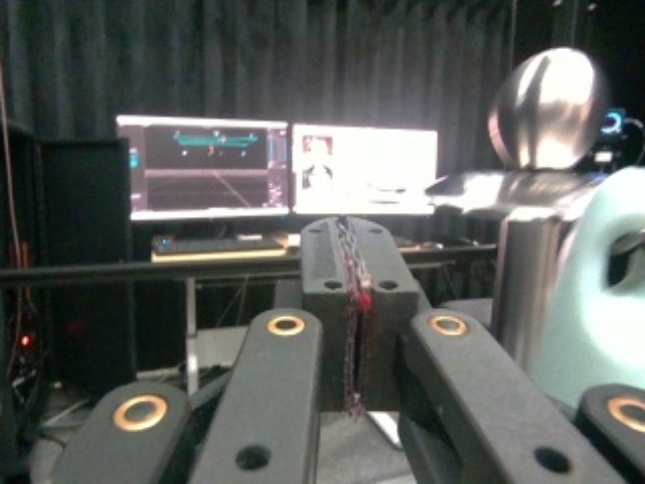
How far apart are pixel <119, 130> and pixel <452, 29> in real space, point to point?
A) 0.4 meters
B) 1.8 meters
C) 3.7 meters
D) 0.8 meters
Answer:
B) 1.8 meters
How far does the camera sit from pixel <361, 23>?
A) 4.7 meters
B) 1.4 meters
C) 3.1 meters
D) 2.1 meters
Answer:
D) 2.1 meters
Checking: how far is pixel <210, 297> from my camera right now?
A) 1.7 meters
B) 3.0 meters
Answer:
A) 1.7 meters
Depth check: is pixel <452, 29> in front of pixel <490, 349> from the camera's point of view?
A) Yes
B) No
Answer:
B) No
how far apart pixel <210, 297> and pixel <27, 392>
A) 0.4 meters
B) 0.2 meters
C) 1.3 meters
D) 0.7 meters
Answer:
D) 0.7 meters
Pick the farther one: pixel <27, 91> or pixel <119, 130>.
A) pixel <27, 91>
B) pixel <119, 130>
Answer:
A) pixel <27, 91>
